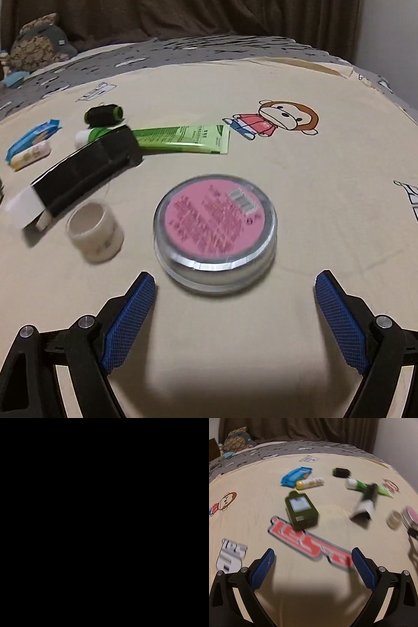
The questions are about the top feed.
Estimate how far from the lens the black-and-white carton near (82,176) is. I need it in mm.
170 mm.
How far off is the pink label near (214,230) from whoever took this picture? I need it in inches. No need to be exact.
4 in.
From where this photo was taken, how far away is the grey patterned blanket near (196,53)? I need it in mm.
523 mm.
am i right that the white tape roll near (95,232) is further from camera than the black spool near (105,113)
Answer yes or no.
No.
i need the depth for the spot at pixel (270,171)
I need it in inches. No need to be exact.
7 in.
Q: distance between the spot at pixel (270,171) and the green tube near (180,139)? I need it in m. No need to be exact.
0.09 m.
